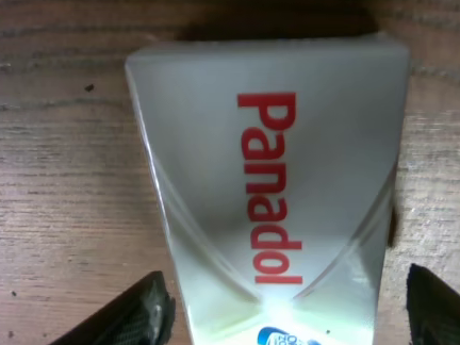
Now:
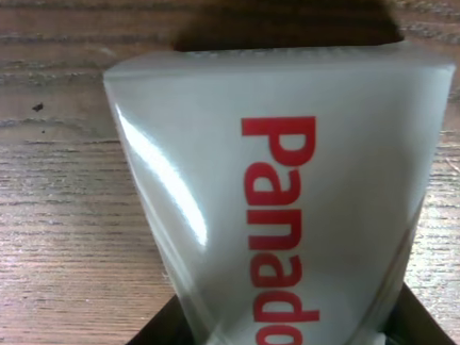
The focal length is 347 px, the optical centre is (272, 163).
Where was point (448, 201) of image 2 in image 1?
[454, 176]
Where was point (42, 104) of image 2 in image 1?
[92, 85]
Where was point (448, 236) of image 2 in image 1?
[454, 209]
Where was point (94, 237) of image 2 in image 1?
[132, 207]
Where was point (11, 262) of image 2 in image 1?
[59, 228]
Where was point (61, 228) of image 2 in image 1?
[104, 197]
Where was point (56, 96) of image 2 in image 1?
[105, 78]
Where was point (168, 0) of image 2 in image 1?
out of view
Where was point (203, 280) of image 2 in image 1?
moved
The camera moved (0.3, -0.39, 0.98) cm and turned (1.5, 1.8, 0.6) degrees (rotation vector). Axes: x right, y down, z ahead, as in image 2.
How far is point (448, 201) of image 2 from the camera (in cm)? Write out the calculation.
In image 1: (454, 176)
Lens distortion: small
Corrected for the turn = (454, 176) rotated by (-1.5, -1.8, -0.6) degrees = (441, 183)
Shift in y = 183 - 201 = -18 px
Pixels from centre = 183 - 163 = 20 px
Depth = (focal length · move down - pixels from centre · move ahead) / shift = (347 · (-0.39) - 20 · 0.98) / (-18) = (-135.33 - 19.6) / (-18) = -154.93 / (-18) = 8.6 cm
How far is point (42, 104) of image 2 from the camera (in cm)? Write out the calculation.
In image 1: (92, 85)
Lens distortion: small
Corrected for the turn = (92, 85) rotated by (-1.5, -1.8, -0.6) degrees = (78, 95)
Shift in x = 78 - 42 = 36 px
Pixels from centre = 78 - 272 = -194 px
Depth = (focal length · move right - pixels from centre · move ahead) / shift = (347 · 0.3 - (-194) · 0.98) / 36 = (104.1 - (-190.12)) / 36 = 294.22 / 36 = 8.2 cm
